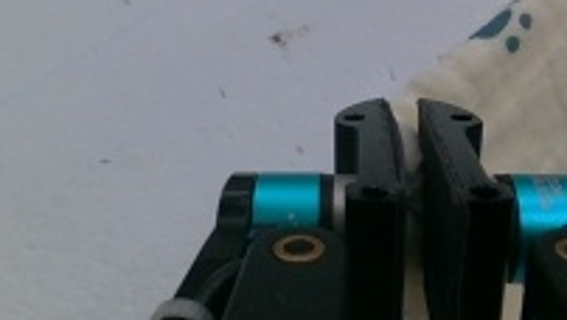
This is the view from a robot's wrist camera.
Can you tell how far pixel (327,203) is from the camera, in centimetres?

8.5 cm

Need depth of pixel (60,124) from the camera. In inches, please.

7.4 in

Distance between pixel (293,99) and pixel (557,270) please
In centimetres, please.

12.6 cm

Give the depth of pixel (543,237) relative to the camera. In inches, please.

2.8 in

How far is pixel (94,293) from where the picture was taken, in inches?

6.2 in

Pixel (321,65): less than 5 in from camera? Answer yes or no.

No

